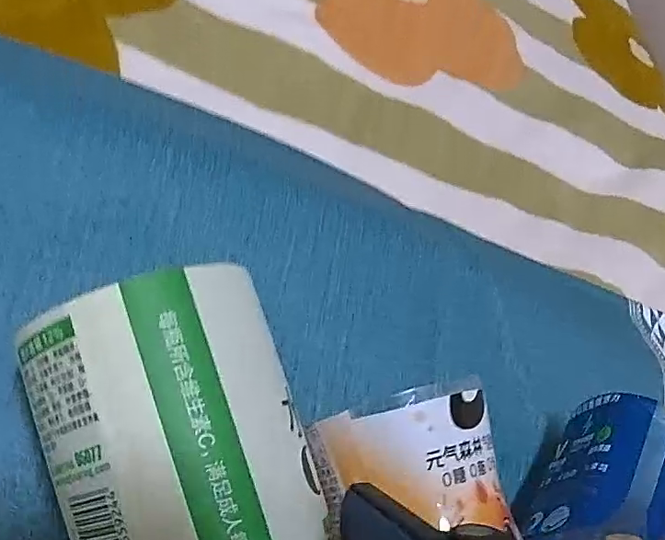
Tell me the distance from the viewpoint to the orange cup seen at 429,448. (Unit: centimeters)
about 17 centimeters
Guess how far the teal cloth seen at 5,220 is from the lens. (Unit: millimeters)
about 187 millimeters
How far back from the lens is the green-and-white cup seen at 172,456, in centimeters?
about 13 centimeters
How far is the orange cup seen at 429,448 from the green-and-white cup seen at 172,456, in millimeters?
about 68 millimeters
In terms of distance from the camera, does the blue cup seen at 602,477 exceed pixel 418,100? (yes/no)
no
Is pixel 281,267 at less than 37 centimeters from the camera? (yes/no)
yes
